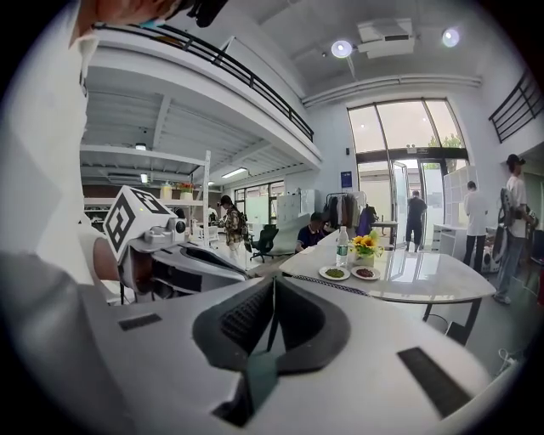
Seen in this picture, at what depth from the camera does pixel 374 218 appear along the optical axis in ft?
8.77

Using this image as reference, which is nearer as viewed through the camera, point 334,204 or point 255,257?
point 334,204

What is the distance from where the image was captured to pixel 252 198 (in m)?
5.90

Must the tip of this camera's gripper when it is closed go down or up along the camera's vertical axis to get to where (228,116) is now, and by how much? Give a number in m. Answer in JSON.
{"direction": "up", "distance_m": 1.439}

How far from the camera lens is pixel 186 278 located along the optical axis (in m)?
0.10

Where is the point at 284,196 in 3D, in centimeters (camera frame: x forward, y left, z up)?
(417.0, -38.2, 55.5)

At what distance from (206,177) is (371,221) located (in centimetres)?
346.3

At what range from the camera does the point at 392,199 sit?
2717 mm

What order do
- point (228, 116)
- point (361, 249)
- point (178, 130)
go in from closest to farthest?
1. point (361, 249)
2. point (228, 116)
3. point (178, 130)

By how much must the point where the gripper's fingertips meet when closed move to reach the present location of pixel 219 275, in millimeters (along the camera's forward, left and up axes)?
(2, 43, -5)

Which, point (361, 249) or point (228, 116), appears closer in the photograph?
point (361, 249)

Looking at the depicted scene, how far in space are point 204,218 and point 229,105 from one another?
4.832 ft

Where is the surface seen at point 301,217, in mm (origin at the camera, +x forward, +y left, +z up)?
(3617, -820, -100)

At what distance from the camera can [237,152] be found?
324.5cm

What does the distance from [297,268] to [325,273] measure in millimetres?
162

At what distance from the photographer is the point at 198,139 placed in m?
2.39

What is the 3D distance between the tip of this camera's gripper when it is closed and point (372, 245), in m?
0.76

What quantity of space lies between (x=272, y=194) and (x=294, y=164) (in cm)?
160.0

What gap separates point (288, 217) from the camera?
403.9 centimetres

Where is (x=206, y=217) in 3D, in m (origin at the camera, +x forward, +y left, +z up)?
(1.276, 0.697, -0.046)

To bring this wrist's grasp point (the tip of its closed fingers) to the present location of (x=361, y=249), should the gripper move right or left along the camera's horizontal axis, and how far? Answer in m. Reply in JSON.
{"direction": "right", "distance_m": 0.496}

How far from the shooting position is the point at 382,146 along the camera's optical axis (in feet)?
9.12

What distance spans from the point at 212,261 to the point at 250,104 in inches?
87.90

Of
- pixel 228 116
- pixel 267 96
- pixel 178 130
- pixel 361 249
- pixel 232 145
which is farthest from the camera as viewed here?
pixel 232 145

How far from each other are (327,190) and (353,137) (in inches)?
74.05

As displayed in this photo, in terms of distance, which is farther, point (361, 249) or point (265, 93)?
point (265, 93)

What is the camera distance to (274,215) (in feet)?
17.07
